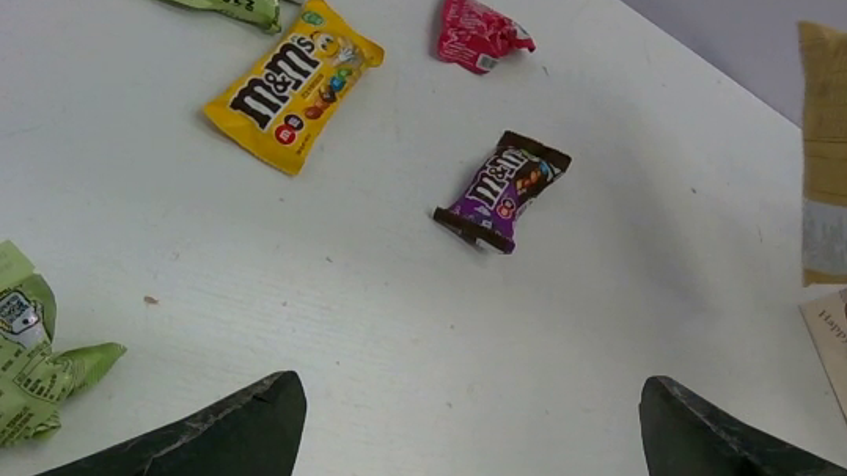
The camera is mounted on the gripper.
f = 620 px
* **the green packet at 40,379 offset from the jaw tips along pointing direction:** 0.064 m
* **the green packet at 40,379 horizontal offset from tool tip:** Left by 0.191 m
